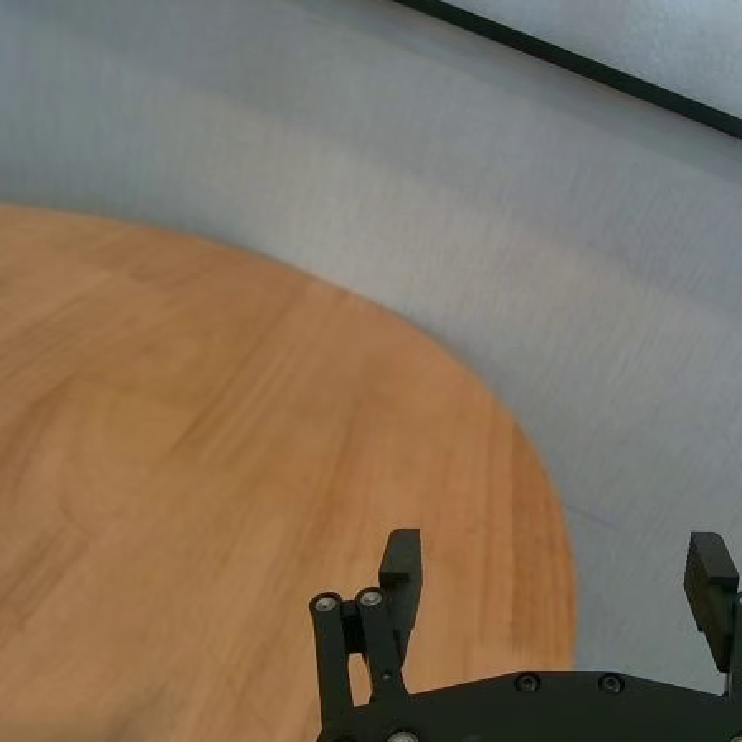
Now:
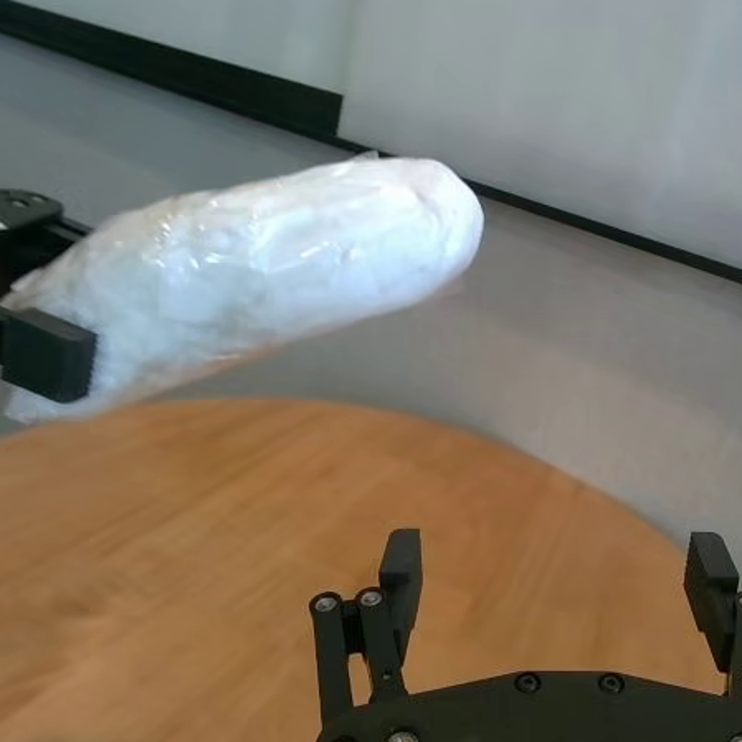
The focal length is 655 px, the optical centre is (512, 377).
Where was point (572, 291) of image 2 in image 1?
[314, 59]
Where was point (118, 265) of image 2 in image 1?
out of view
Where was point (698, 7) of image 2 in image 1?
out of view
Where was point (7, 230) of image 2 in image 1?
out of view
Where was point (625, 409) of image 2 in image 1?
[386, 203]
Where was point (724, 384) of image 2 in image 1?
[490, 169]
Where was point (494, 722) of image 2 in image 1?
on the gripper
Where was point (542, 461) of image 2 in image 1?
[300, 270]
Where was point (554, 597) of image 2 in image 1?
[299, 407]
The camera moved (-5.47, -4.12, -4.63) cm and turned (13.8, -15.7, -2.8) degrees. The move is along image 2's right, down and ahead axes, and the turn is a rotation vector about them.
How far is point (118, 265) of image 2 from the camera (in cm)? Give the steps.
Match in image 1: out of view, so can't triangulate
Depth ~ 15.7 cm
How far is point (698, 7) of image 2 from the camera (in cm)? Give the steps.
Match in image 1: out of view, so can't triangulate
Depth ~ 51.9 cm
